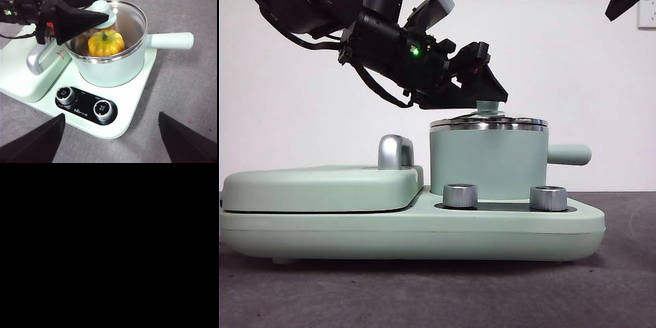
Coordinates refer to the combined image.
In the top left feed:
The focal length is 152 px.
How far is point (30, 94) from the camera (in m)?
0.301
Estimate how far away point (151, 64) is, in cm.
33.5
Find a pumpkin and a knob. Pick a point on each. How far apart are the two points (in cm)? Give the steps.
Pumpkin: at (105, 42), depth ≈ 31.6 cm
Knob: at (101, 7), depth ≈ 24.7 cm
Difference in the image plane ≈ 4.0 cm
Depth difference = 31.6 - 24.7 = 6.9 cm
Total distance = √(difference in the image plane² + depth difference²) = √(4.0² + 6.9²) = 8.0 cm
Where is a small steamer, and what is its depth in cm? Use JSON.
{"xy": [115, 71], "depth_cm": 27.1}
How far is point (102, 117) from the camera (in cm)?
26.6
